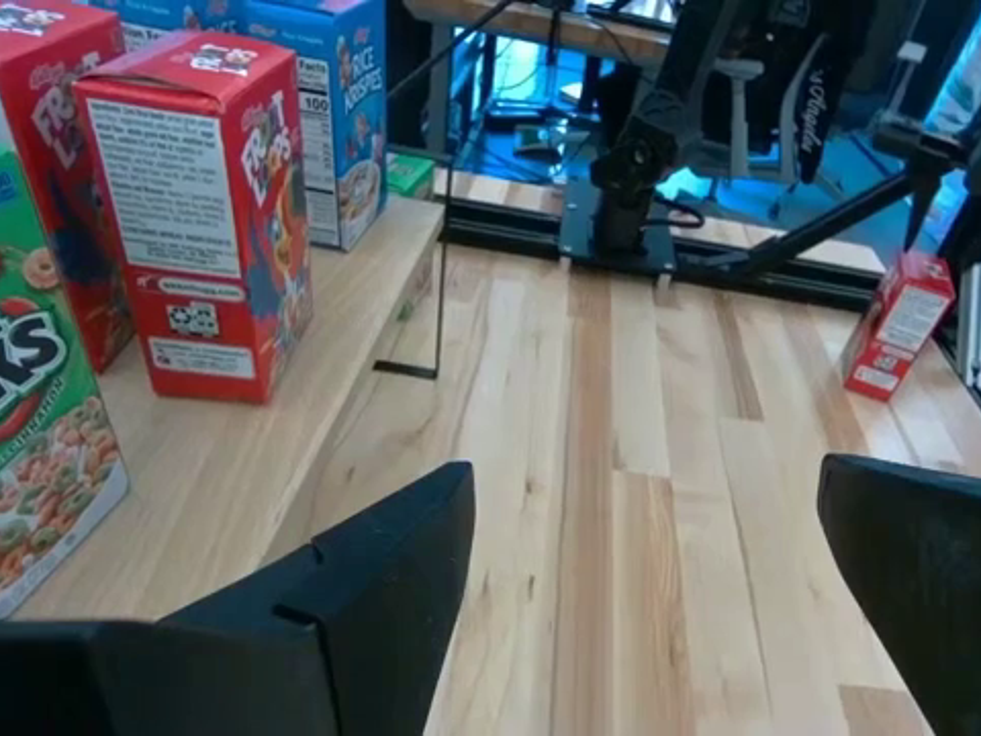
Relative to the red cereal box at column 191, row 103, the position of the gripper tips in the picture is lower.
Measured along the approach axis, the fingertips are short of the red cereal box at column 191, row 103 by 11.3 cm.
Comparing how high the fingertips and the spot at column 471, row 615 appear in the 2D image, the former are higher.
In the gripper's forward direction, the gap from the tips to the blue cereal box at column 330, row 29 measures 23.8 cm.
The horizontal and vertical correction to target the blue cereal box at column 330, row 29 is 12.8 cm to the left and 10.1 cm up.
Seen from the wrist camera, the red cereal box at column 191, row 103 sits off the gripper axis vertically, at 6.5 cm up.
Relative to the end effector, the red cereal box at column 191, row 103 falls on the left.
